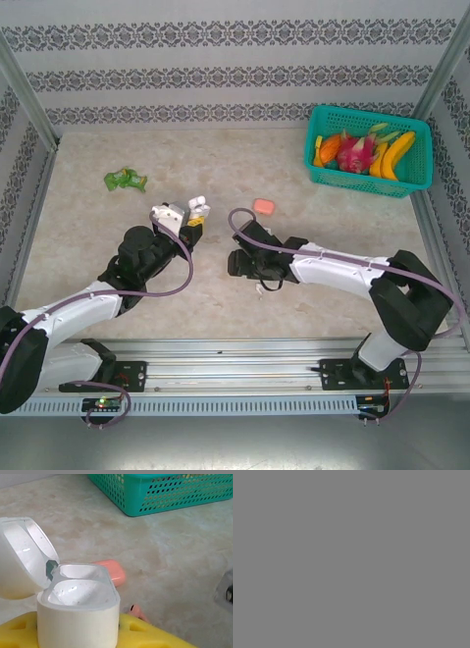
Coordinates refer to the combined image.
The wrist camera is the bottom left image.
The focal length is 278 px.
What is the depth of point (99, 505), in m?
0.558
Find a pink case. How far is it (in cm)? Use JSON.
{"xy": [115, 570], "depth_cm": 37.5}
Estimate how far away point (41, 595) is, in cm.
7.3
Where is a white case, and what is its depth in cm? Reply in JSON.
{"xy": [77, 633], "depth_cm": 6.3}
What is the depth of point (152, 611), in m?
0.348
